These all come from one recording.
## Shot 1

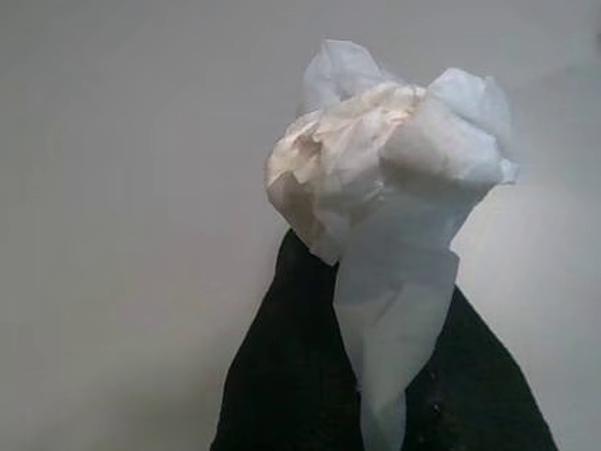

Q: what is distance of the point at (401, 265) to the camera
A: 6.4 cm.
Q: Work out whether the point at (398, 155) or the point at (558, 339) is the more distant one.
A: The point at (558, 339).
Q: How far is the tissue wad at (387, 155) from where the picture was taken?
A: 6.3 cm.
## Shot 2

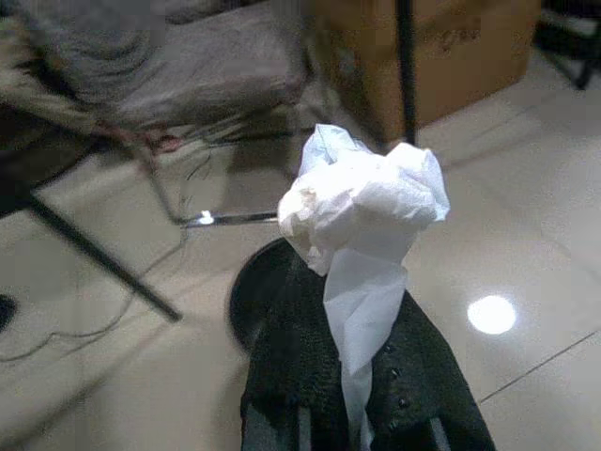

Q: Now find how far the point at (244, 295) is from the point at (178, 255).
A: 43.3 cm.
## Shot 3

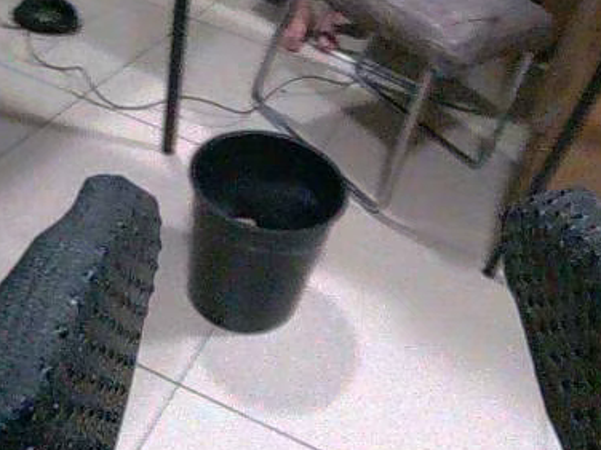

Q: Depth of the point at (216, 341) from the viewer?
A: 104.1 cm.
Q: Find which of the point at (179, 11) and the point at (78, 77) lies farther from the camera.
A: The point at (78, 77).
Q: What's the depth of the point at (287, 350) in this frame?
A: 105.6 cm.
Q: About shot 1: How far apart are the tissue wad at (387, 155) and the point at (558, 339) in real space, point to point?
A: 12.9 cm.
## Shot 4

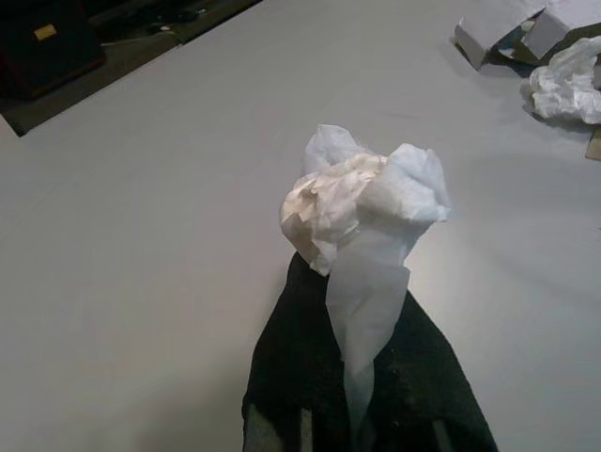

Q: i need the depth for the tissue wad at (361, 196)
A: 7.0 cm.
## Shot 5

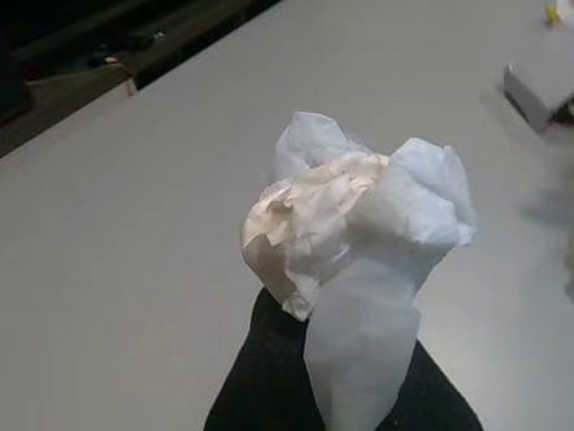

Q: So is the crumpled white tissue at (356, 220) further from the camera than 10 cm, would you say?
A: Nope.
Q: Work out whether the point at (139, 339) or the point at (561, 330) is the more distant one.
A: The point at (139, 339).
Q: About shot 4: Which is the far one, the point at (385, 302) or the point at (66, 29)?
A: The point at (66, 29).
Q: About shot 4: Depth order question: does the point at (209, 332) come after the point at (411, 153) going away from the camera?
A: Yep.
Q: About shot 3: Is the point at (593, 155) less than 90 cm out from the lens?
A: Nope.
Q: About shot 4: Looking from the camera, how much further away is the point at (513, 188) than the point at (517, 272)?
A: 4.4 cm.
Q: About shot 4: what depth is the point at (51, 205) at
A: 32.7 cm.
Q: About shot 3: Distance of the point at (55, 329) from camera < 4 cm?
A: Nope.
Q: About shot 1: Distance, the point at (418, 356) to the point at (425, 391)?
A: 0.4 cm.
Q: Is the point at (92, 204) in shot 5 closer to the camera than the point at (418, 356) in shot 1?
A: Nope.
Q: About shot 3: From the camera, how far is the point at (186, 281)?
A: 111.0 cm.
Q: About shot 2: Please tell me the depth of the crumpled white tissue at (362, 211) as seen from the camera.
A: 6.3 cm.
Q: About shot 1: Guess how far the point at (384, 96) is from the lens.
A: 7.0 cm.
